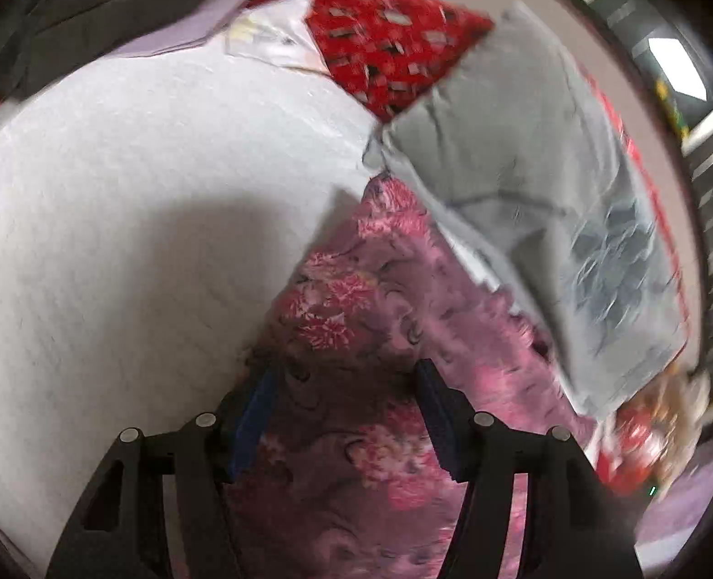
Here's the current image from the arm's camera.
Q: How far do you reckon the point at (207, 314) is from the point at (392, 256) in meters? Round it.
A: 0.11 metres
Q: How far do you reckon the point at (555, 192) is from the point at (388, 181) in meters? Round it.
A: 0.17 metres
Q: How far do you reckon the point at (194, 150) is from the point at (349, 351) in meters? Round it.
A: 0.17 metres
